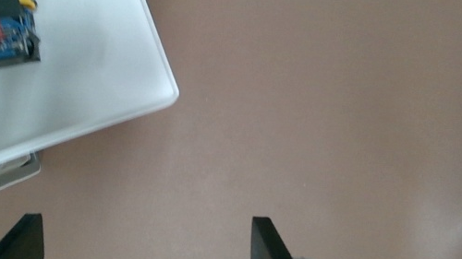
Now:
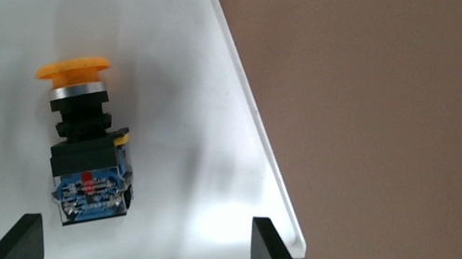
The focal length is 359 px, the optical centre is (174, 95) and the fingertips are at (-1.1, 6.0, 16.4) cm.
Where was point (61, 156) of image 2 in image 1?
out of view
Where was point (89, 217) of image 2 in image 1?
out of view
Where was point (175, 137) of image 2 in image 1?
[76, 12]
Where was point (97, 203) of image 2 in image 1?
[3, 46]
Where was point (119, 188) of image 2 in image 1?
[22, 34]
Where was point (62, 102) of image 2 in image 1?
out of view
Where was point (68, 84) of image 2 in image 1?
out of view
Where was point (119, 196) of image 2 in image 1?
[22, 41]
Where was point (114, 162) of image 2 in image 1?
[17, 13]
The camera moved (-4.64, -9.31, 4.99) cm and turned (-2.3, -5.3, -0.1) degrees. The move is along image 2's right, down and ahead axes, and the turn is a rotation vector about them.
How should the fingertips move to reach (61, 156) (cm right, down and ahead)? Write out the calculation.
Same point in image 1: out of view, so can't triangulate
Estimated depth ~ 17.7 cm
Right of the camera = (x - centre x) * depth / focal length = (61 - 174) * 17.7 / 359 = -5.6 cm
Down from the camera = (y - centre y) * depth / focal length = (156 - 95) * 17.7 / 359 = 3.0 cm
From the fingertips = (right, down, depth) - fingertips = (-5.6, 3.0, 17.7) - (-1.1, 6.0, 16.4) = (-4.5, -3.0, 1.3) cm
Between the fingers? no
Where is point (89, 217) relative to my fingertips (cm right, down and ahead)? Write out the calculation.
Same point in image 1: out of view, so can't triangulate
Estimated depth ~ 17.6 cm
Right of the camera = (x - centre x) * depth / focal length = (89 - 174) * 17.6 / 359 = -4.2 cm
Down from the camera = (y - centre y) * depth / focal length = (217 - 95) * 17.6 / 359 = 6.0 cm
From the fingertips = (right, down, depth) - fingertips = (-4.2, 6.0, 17.6) - (-1.1, 6.0, 16.4) = (-3.1, 0.0, 1.2) cm
Between the fingers? maybe
